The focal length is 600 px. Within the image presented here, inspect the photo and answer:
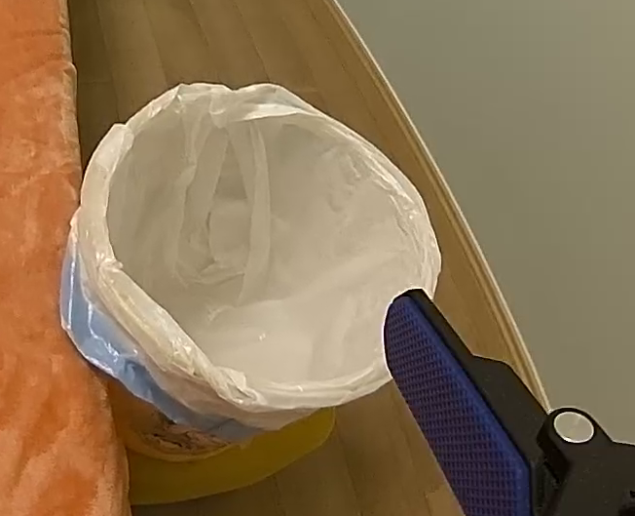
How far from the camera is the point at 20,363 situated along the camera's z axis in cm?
31.5

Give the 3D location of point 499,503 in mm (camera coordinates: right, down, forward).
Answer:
(30, 38, 85)

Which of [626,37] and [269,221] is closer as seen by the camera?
[269,221]

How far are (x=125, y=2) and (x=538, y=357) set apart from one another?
1188 millimetres

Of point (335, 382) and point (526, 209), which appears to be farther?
point (526, 209)

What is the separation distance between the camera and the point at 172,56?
4.083ft

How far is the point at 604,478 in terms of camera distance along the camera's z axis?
7.7cm

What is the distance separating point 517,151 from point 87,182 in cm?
87.9

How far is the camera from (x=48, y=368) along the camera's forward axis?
323 millimetres

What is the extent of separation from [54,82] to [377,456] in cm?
74.5

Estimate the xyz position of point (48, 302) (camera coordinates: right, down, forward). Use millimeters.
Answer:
(-162, 32, 345)

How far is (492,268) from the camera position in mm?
1150

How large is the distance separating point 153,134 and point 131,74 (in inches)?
32.96

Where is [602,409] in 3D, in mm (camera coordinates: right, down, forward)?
(495, 270, 929)

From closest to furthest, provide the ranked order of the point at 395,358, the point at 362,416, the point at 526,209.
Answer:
the point at 395,358, the point at 362,416, the point at 526,209

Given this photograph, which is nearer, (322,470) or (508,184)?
(322,470)

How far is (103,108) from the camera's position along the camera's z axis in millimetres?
1083

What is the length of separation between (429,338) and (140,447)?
435 millimetres

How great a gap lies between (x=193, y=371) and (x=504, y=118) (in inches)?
35.91

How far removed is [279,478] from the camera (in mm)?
855

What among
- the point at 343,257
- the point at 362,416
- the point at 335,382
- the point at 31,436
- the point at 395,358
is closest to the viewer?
the point at 395,358

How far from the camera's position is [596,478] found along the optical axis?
7.7 centimetres

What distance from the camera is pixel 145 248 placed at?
528 mm
